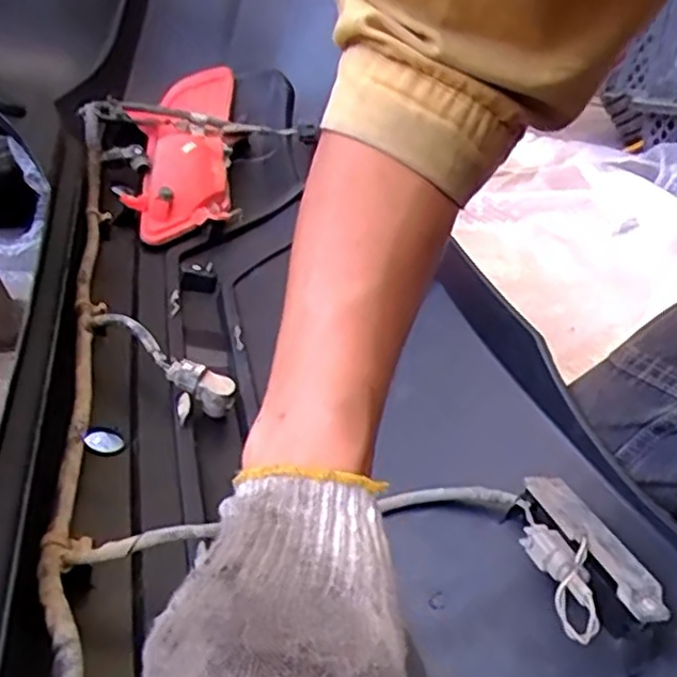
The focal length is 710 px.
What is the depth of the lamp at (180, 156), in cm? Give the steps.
Opposite edges: (178, 80), (175, 239)
Real size ≈ 18.8 cm
Size in pixels = √((178 - 175)² + (239 - 80)²) = 159 px
Distance from the camera = focal length · real size / size in pixels = 710 · 18.8 / 159 = 83.9 cm
